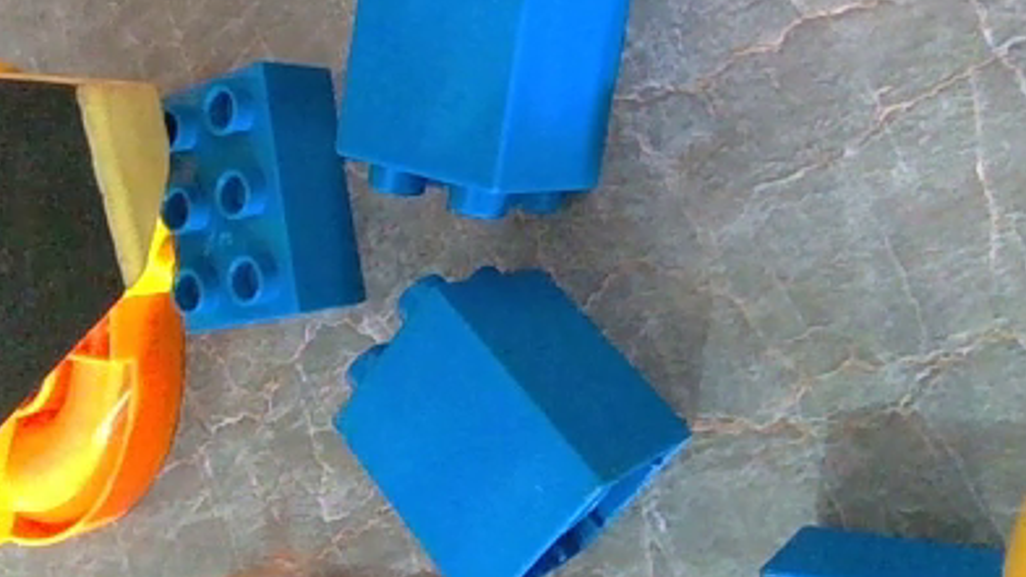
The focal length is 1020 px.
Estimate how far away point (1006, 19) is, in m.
0.14
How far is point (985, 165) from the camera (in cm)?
14.0
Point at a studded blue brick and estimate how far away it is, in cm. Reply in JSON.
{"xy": [486, 50], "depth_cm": 14.7}
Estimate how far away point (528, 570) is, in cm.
14.9
